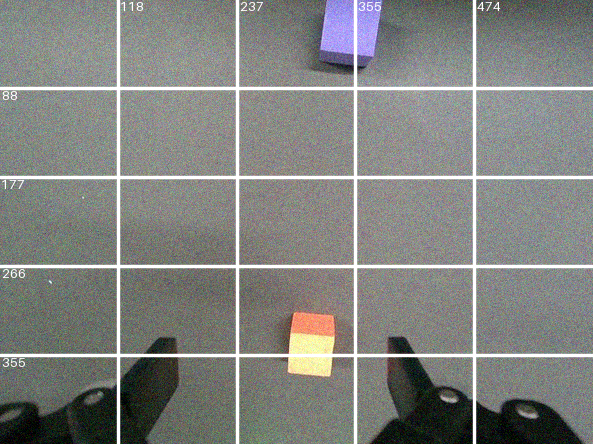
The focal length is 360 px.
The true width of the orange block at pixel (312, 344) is 6.0 cm.
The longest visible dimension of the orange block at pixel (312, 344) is 8.4 cm.
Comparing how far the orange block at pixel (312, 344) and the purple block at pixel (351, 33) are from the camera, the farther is the orange block.
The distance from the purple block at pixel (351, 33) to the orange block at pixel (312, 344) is 38.8 cm.
